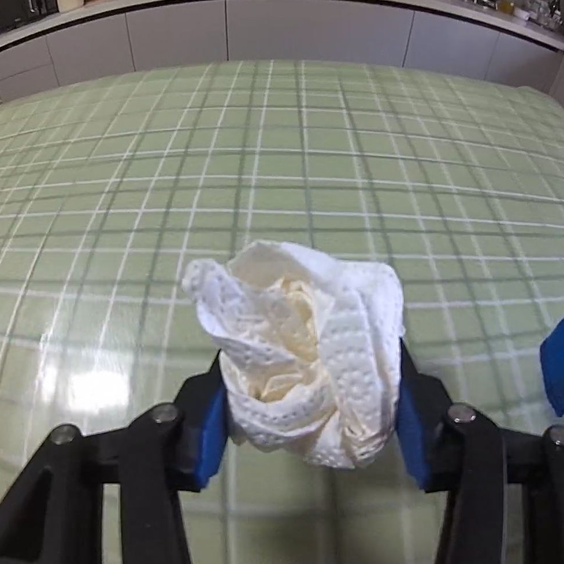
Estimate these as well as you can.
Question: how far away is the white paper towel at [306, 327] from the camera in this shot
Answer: About 10.1 centimeters

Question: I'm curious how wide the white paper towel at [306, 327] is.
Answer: About 5.1 centimeters

